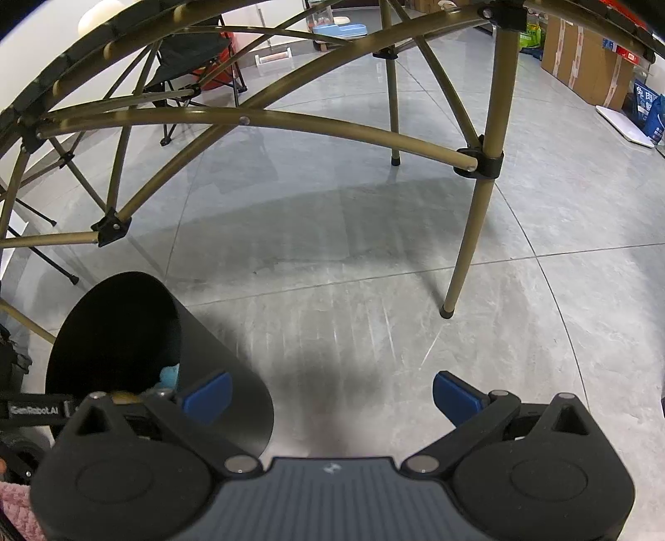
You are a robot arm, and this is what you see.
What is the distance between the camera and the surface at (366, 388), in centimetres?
47

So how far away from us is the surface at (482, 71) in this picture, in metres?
1.05

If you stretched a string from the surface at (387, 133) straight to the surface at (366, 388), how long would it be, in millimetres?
369

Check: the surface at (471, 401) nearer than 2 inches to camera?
No.

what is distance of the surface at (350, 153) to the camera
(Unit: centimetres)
76

